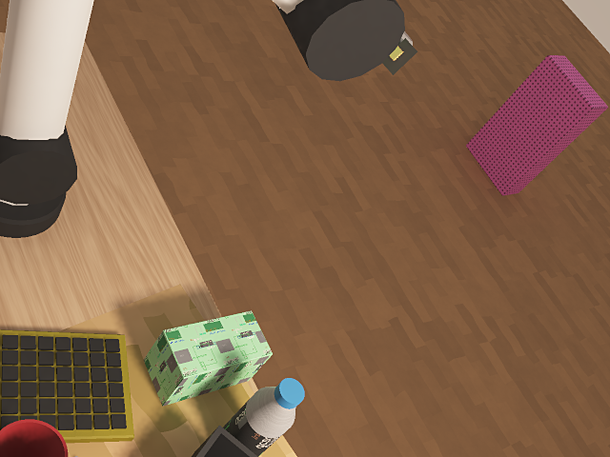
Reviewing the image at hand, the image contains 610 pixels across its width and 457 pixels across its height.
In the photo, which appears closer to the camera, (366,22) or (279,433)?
(366,22)

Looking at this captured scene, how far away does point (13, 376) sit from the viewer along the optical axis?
30.98 inches

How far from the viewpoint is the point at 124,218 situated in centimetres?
101.1

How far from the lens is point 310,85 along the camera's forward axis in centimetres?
297.9

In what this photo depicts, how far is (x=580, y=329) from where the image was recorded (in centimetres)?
283.5

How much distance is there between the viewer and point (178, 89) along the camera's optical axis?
2.575 metres

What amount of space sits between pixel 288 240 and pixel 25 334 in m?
1.573

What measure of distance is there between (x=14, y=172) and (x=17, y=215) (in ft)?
0.272

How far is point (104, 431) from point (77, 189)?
353 millimetres

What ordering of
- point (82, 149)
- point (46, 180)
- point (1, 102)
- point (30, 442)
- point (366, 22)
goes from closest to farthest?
point (366, 22)
point (30, 442)
point (1, 102)
point (46, 180)
point (82, 149)

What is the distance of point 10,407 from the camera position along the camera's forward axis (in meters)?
0.765

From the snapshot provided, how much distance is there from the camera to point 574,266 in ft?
10.137

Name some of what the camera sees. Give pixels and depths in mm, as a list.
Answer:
- box [206,356]: 848 mm

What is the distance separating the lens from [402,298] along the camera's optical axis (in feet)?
8.081

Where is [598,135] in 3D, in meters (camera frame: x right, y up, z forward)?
(1.601, 0.507, 4.006)

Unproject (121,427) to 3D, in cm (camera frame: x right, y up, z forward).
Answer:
(-20.2, -22.0, 80.9)

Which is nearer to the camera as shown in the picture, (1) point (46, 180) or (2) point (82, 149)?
(1) point (46, 180)

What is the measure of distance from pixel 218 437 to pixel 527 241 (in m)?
2.460
